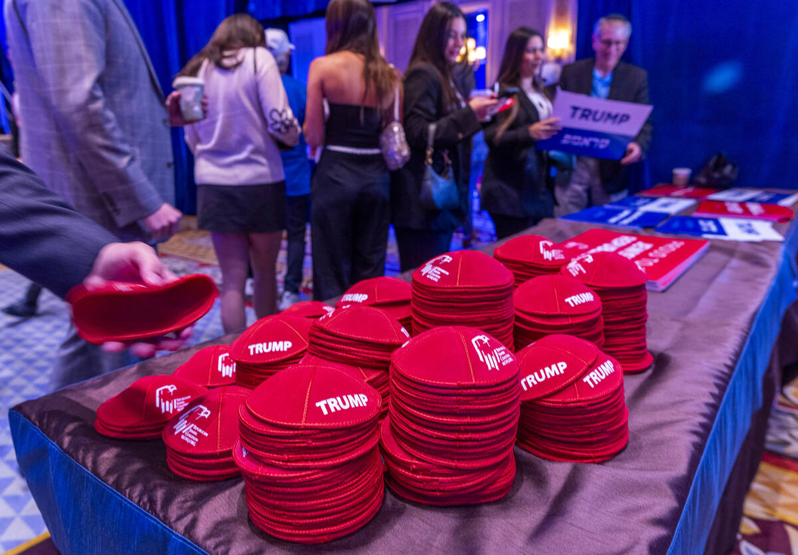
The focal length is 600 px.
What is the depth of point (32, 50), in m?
1.73
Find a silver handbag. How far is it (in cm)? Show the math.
Location: (394, 140)
Edge pixels: (394, 169), (396, 86)
Apparent size = sqrt((396 - 394)**2 + (169 - 86)**2) = 83 px
Physical size ~ 34.5 cm
Distance = focal length * physical size / apparent size = 600 * 34.5 / 83 = 249.4 cm
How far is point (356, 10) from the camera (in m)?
2.31
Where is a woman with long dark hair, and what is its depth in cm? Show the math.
Location: (242, 162)
Edge pixels: (237, 13), (244, 325)
Apparent size = sqrt((244 - 237)**2 + (325 - 13)**2) = 312 px
Physical size ~ 122.5 cm
Distance = focal length * physical size / apparent size = 600 * 122.5 / 312 = 235.6 cm
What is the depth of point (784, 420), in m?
2.50
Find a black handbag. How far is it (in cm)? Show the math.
Location: (438, 183)
Edge pixels: (429, 124), (442, 209)
Apparent size = sqrt((442 - 429)**2 + (209 - 124)**2) = 86 px
Physical size ~ 37.7 cm
Distance = focal length * physical size / apparent size = 600 * 37.7 / 86 = 263.0 cm
